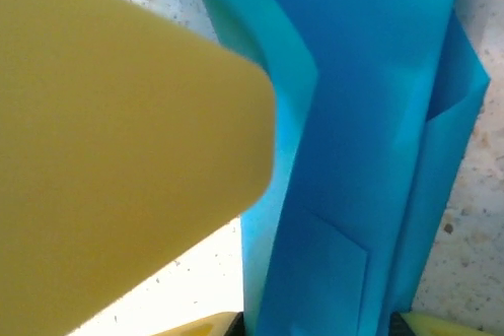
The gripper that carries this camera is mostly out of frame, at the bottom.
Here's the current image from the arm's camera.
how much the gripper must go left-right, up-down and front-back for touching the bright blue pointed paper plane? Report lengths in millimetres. Right 8 mm / up 63 mm / forward 18 mm.
